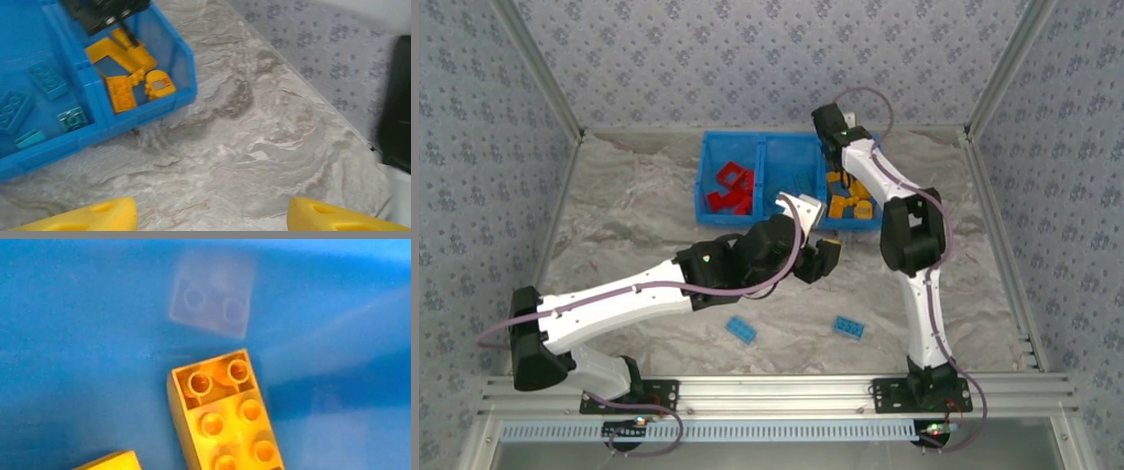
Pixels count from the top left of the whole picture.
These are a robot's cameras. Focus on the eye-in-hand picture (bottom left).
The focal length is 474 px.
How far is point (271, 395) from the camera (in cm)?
19.4
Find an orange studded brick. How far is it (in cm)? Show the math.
Location: (230, 441)
Edge pixels: (185, 457), (271, 429)
Size in pixels = √((271 − 185)² + (457 − 429)²) = 90 px
Actual size ≈ 3.4 cm
Distance from the camera = focal length × actual size ÷ size in pixels = 474 × 3.4 ÷ 90 = 17.9 cm
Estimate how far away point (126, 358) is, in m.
0.178
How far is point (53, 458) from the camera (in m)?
0.169
